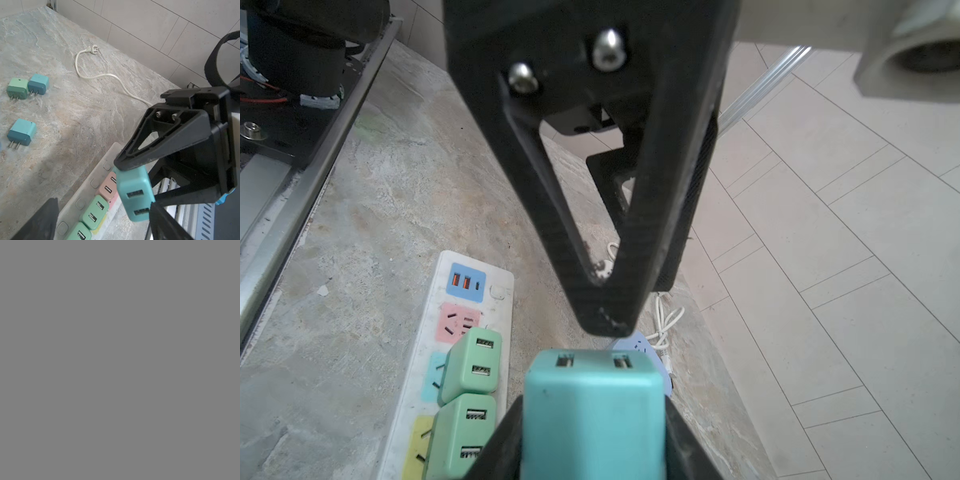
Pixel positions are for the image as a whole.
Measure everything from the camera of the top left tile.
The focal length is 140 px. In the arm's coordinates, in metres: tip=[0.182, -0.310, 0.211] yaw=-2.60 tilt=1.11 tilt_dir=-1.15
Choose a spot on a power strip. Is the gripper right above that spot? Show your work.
Power strip: pixel (83, 199)
Where the gripper would land: (80, 220)
Error right in the picture ≈ 0.007 m
Error up in the picture ≈ 0.032 m
Picture right, in the arm's axes = (cos(yaw), sin(yaw)) = (cos(-2.60), sin(-2.60)) = (-0.857, -0.516)
Picture up, in the arm's axes = (-sin(yaw), cos(yaw)) = (0.516, -0.857)
Move = error right × picture right + error up × picture up = 0.007 × (-0.857, -0.516) + 0.032 × (0.516, -0.857) = (0.011, -0.031) m
Target = tip + move = (0.182, -0.310) + (0.011, -0.031) = (0.193, -0.341) m
Length of the move = √(0.011² + (-0.031)²) = 0.033 m
Lined up (within 0.02 m)? 0.033 ≥ 0.02, so no
